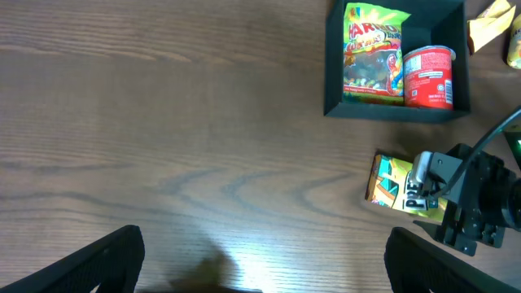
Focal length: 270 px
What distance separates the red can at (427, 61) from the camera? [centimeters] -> Approx. 40.0cm
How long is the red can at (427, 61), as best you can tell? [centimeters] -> Approx. 9.4cm
